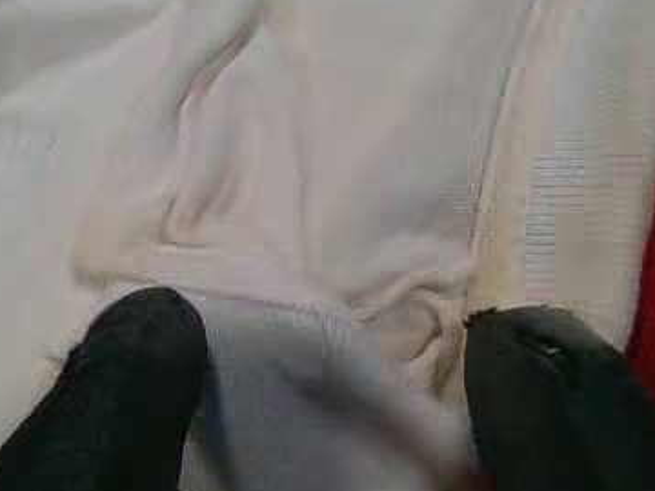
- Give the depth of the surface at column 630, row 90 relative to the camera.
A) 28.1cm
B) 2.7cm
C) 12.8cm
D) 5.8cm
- C
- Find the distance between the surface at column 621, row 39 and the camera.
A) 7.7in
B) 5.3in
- B
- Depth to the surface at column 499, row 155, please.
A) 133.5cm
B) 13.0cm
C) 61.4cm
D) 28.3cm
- B
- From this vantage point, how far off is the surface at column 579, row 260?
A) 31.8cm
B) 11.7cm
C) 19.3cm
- B
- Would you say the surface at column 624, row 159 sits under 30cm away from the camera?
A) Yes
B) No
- A
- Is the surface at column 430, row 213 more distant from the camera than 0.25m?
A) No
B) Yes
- A
